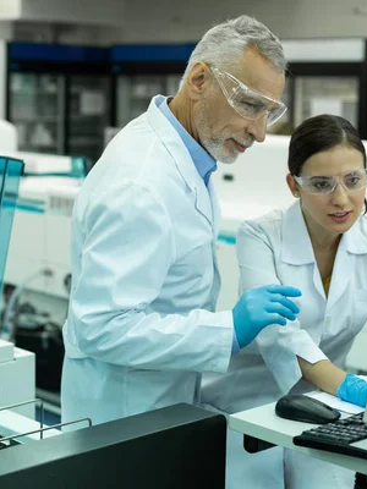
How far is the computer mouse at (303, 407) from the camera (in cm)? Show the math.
Endpoints: (275, 404), (340, 415)
Real span ~ 11.2 cm
Apparent span = sqrt((340 - 275)**2 + (415 - 404)**2) = 66 px
Focal length ~ 930 px
Distance from the camera = focal length * real span / apparent span = 930 * 11.2 / 66 = 157.8 cm
